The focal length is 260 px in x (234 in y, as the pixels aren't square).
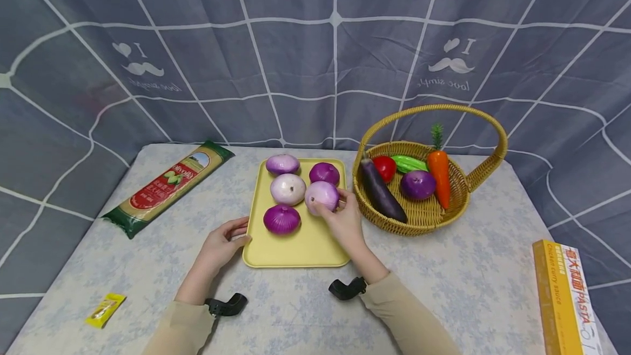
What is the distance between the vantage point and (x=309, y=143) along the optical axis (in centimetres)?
71.5

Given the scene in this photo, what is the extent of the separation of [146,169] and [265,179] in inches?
11.96

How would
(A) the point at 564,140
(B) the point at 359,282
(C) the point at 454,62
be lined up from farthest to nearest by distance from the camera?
(A) the point at 564,140
(C) the point at 454,62
(B) the point at 359,282

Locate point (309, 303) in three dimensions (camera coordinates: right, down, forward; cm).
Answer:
(-1.0, 25.7, 46.8)

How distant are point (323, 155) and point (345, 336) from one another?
1.490 feet

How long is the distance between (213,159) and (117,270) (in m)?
0.31

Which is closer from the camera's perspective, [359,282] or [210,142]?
[359,282]

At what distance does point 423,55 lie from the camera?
46.4 centimetres

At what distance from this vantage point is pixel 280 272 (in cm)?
50.5

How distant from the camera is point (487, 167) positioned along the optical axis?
468 millimetres

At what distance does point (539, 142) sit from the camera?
60.6 centimetres

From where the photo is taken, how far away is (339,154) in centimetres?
69.4

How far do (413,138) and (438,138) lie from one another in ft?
0.33

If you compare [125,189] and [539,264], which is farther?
[125,189]

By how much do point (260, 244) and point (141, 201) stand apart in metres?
0.28

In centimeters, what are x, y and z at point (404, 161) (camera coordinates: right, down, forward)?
(21.6, -4.2, 60.8)

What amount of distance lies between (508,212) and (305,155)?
52.0 cm

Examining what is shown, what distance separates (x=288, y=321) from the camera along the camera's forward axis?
450 millimetres

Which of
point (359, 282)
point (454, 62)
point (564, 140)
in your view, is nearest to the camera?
point (359, 282)

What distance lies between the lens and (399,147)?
0.62 meters

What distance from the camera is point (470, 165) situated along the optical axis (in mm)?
673

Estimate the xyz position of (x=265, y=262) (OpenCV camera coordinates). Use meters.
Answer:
(-0.097, 0.188, 0.513)
